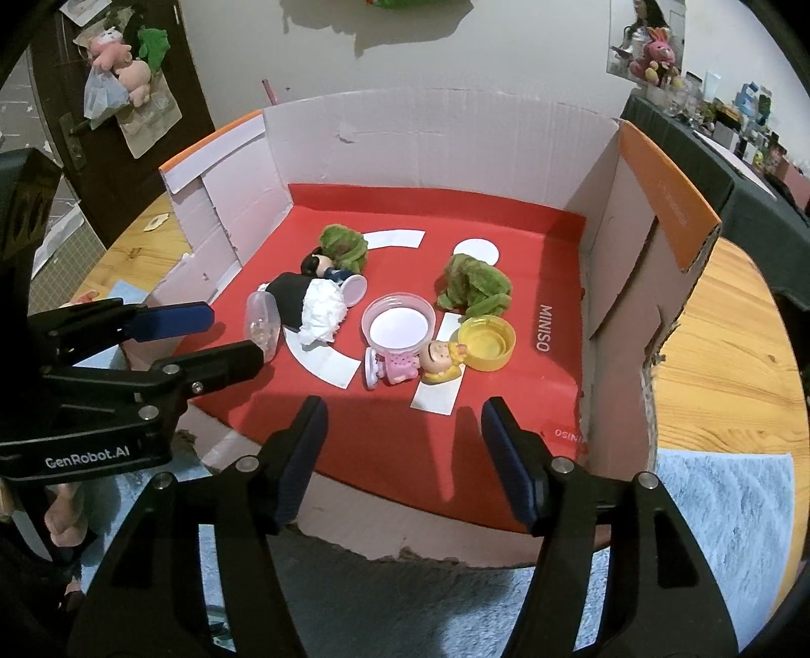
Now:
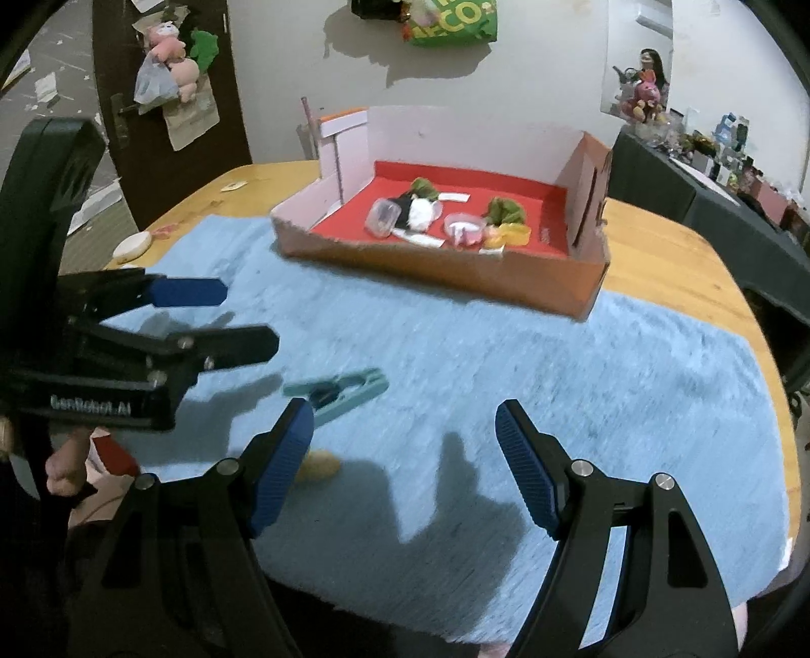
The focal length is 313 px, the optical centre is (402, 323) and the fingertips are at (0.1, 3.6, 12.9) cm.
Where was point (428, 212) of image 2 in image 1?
[329, 312]
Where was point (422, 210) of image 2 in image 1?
[319, 310]
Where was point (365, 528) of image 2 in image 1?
out of view
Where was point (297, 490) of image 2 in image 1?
out of view
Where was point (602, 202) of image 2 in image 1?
[669, 323]
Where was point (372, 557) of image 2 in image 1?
out of view
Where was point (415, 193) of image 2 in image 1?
[325, 254]
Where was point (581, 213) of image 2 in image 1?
[615, 290]
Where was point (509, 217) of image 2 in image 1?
[479, 304]
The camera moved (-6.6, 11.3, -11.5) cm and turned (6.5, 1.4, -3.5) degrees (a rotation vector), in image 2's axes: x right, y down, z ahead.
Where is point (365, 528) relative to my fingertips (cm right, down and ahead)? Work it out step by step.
Match in image 1: out of view, so can't triangulate
Estimated depth ~ 12.4 cm
Right of the camera ~ -1.7 cm
Down from the camera ~ 9.6 cm
Offset = (right, down, depth) - fingertips = (-1.7, 9.6, 12.4) - (0.1, 3.6, 12.9) = (-1.8, 6.0, -0.5) cm
Is that point where the fingertips would close? no
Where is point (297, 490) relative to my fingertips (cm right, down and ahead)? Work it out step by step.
Match in image 1: out of view, so can't triangulate
Estimated depth ~ 13.6 cm
Right of the camera ~ -5.3 cm
Down from the camera ~ 8.5 cm
Offset = (right, down, depth) - fingertips = (-5.3, 8.5, 13.6) - (0.1, 3.6, 12.9) = (-5.4, 4.9, 0.7) cm
Is that point where the fingertips would close? no
